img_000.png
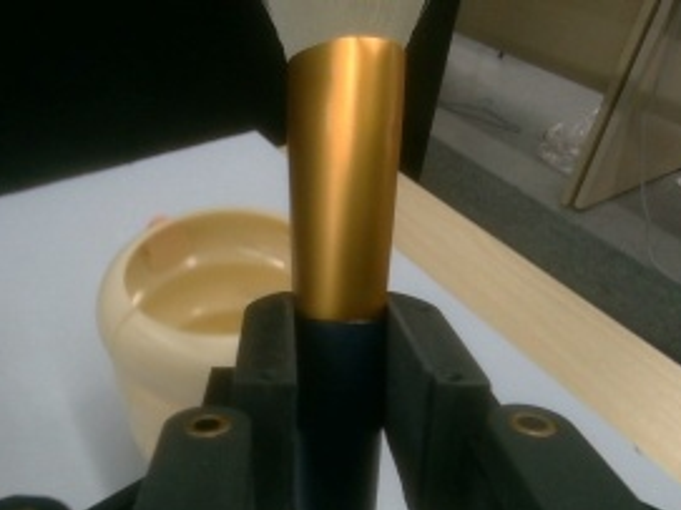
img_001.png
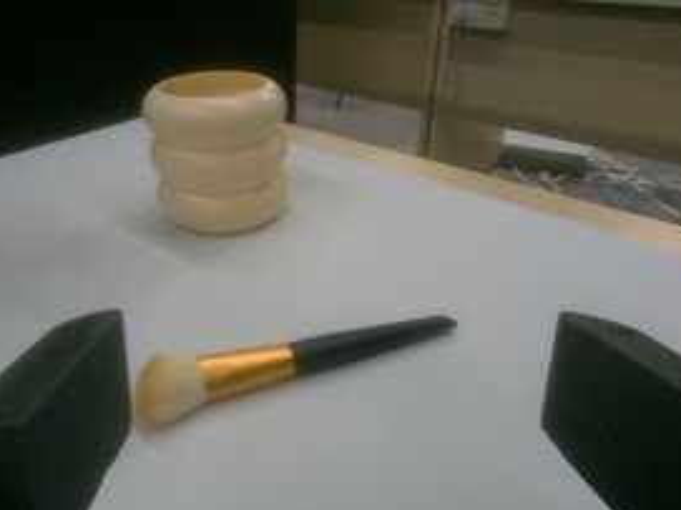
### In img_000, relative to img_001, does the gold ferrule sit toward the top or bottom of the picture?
Top.

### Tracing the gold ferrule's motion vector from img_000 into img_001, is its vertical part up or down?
Down.

